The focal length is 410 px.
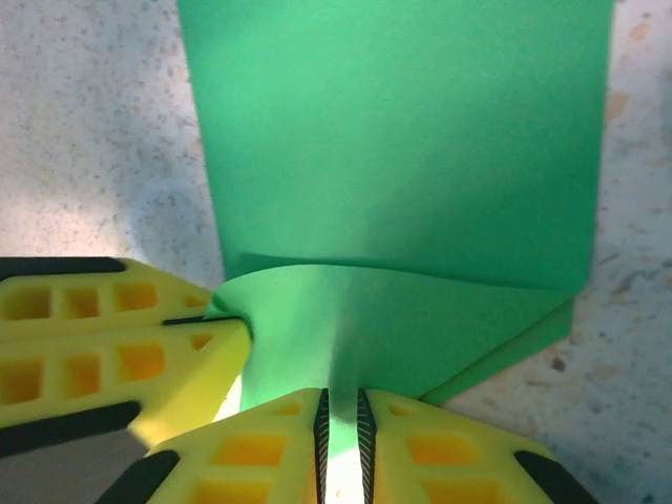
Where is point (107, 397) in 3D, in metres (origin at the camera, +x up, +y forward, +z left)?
(-0.030, 0.086, 0.048)

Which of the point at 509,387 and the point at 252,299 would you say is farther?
the point at 252,299

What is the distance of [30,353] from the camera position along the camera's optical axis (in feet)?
0.285

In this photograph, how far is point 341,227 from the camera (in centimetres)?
8.8

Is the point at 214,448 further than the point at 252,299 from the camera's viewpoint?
No

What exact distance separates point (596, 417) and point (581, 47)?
5.3cm

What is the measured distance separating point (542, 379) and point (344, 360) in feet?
0.137

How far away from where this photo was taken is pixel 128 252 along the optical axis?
0.178 metres

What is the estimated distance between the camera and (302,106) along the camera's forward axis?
8.8cm

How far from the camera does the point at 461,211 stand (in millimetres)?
69

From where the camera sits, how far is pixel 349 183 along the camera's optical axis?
0.277 feet

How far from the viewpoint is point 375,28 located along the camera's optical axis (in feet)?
0.237

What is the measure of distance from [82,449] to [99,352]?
0.067 ft

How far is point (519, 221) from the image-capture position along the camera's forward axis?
63 mm

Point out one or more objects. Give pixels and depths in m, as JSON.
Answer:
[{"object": "green paper", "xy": [399, 137], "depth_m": 0.074}, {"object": "speckled table", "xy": [96, 137], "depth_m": 0.174}]

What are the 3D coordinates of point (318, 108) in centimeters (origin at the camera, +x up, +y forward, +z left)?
(3.1, 8.5, 0.4)

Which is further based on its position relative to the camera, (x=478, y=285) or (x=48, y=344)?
(x=48, y=344)

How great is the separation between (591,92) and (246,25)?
7.5 centimetres
